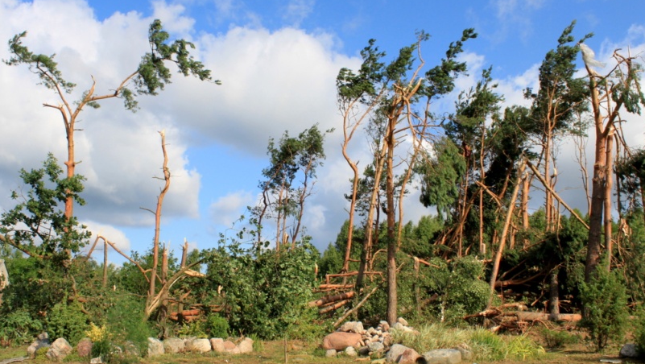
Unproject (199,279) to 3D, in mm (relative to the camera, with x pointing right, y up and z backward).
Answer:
(-3227, -2564, -15643)

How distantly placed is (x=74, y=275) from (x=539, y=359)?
10.7 m

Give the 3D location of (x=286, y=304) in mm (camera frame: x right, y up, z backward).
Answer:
(-843, -2858, -13932)

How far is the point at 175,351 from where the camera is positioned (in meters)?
13.0

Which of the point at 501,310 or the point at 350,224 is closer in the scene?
the point at 501,310

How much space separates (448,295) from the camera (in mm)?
17190

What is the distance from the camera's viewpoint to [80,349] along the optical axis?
11.4 meters

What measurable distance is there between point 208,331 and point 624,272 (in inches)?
480

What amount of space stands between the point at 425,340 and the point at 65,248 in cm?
887

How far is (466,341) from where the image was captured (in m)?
12.7

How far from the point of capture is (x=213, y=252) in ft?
47.9

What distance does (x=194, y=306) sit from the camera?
16.0 meters

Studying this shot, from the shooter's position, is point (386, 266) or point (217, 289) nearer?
point (217, 289)

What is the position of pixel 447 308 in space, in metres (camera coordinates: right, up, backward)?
(3.56, -3.62, -17.20)

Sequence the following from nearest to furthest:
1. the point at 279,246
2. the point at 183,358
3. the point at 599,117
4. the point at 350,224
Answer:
the point at 183,358, the point at 279,246, the point at 599,117, the point at 350,224

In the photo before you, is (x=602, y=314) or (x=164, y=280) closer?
(x=602, y=314)

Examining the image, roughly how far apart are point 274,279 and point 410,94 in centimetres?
624

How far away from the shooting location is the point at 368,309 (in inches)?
683

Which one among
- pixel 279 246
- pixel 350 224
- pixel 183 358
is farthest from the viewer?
pixel 350 224

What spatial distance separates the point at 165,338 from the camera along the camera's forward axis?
14.2m

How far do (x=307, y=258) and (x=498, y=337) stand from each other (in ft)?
14.8

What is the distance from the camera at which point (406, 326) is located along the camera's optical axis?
1464 cm

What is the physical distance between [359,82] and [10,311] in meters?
12.8
